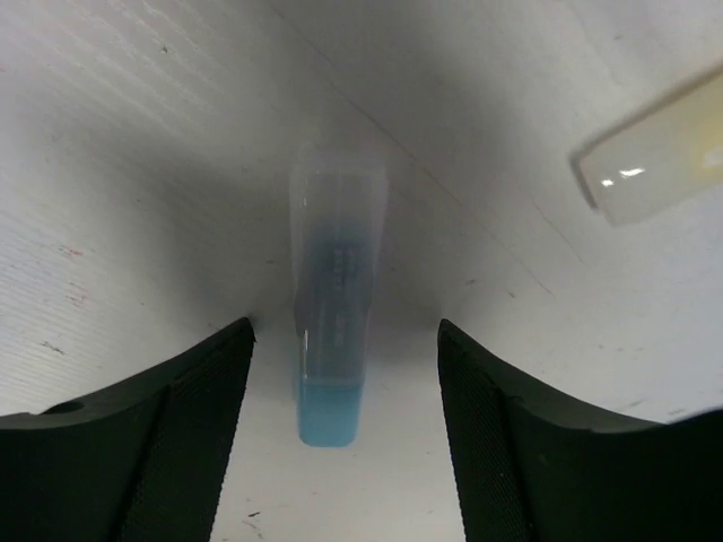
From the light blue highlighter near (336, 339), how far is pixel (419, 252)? 0.036 meters
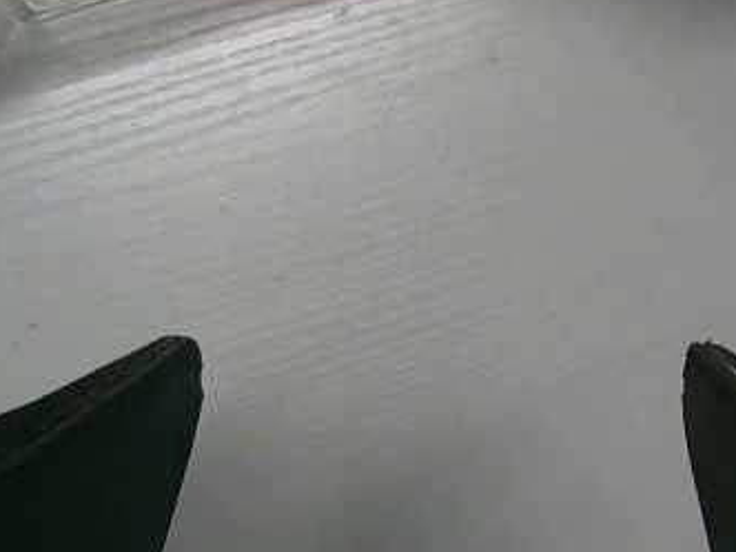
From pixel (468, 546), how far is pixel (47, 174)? 0.171 meters
